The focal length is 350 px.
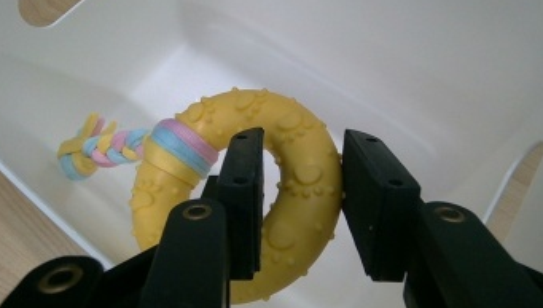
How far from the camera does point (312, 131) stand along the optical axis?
100 millimetres

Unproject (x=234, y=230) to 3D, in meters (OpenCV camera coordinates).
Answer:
(-0.008, 0.017, 0.076)

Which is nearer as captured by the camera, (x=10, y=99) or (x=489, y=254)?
(x=489, y=254)

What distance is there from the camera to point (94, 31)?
8.98 inches

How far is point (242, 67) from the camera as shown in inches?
11.18

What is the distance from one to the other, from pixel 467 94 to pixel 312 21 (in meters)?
0.11

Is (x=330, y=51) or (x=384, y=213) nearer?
(x=384, y=213)

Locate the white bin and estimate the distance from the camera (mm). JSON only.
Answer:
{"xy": [416, 51], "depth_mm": 204}

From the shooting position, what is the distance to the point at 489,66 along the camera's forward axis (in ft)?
0.58

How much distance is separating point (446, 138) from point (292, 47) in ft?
0.44

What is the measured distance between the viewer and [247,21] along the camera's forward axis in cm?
28.3

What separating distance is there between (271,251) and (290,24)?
20.7 centimetres

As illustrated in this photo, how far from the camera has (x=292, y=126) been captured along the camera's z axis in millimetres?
100

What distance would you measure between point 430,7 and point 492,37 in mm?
34

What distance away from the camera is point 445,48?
0.619 ft

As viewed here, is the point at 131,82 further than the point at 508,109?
Yes

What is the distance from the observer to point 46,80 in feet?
0.71

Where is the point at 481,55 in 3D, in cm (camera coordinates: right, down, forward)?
(10.9, -5.1, 17.7)
